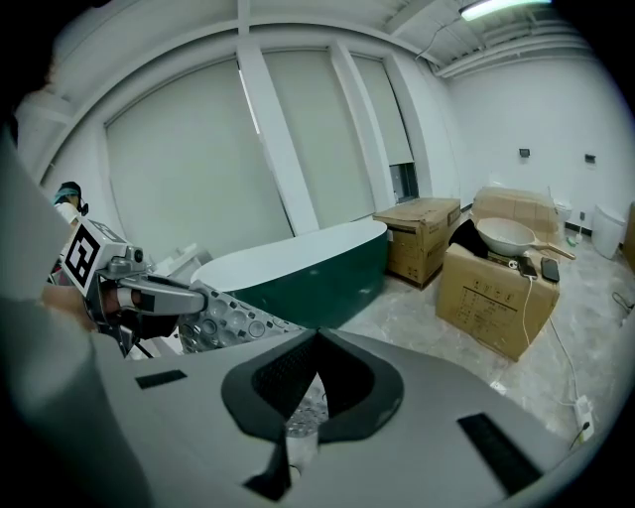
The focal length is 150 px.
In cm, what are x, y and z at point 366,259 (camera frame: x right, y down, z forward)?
(27.7, 1.6, 83.6)

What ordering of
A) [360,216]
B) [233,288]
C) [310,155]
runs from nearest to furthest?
1. [233,288]
2. [310,155]
3. [360,216]

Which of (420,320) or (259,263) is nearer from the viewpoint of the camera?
(420,320)

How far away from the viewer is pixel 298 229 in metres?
1.259

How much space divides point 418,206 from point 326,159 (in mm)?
919

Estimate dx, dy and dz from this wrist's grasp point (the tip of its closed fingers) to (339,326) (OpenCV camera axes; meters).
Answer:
(0.153, 0.420, 0.846)

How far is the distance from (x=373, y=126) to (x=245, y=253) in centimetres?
165.1

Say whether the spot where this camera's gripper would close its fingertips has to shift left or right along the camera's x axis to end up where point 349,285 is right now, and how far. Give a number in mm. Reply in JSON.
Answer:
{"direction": "right", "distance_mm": 186}

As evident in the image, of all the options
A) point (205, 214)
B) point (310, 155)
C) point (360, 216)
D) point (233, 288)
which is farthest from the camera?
point (360, 216)

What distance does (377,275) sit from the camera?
3.176 ft

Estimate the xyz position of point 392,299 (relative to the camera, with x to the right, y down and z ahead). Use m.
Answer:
(0.549, 0.315, 1.025)

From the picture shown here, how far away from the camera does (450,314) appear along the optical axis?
2.147 feet

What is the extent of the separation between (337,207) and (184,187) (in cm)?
139.6

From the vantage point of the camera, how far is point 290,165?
1.082 metres

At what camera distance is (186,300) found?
0.134 m

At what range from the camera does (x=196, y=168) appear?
0.923 m

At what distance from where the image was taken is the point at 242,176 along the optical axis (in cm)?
109.0

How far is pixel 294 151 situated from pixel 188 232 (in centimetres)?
111.8

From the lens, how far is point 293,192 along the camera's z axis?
115.5 cm

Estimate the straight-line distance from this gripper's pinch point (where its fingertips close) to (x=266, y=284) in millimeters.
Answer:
505

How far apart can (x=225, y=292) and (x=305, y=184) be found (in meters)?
1.015

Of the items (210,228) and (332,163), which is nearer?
(210,228)

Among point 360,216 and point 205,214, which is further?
point 360,216

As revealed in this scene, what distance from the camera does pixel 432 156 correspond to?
143.9 cm

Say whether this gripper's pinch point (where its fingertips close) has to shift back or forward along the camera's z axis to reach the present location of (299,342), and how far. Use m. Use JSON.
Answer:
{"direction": "back", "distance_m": 0.019}

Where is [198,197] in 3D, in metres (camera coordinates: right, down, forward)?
(-0.982, -0.484, 1.001)

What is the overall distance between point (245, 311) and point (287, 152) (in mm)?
1259
